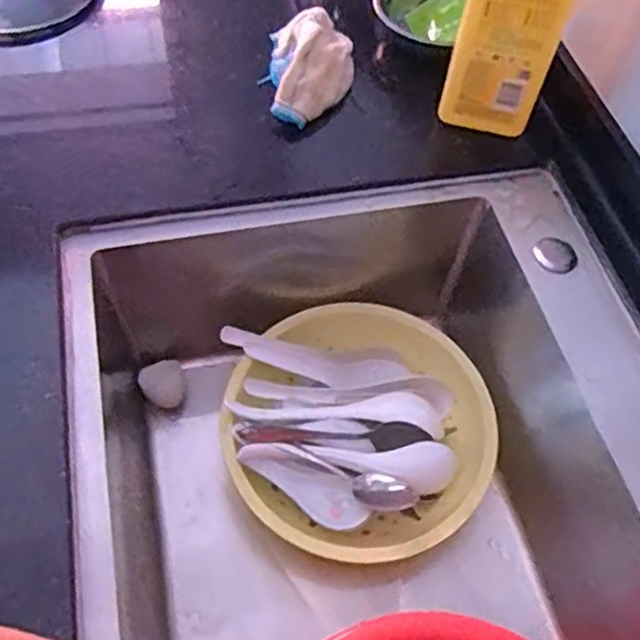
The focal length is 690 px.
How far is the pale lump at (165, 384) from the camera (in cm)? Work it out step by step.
Edge pixels: (163, 360), (163, 409)
Real size ≈ 5.0 cm
Size in the image = 409 - 360 = 49 px
Distance from the camera = focal length × real size / size in the image = 690 × 5.0 / 49 = 70.4 cm
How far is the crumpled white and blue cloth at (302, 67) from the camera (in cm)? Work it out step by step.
Edge pixels: (302, 10), (302, 128)
Real size ≈ 11.4 cm
Size in the image = 128 - 10 = 118 px
Distance from the camera = focal length × real size / size in the image = 690 × 11.4 / 118 = 66.7 cm
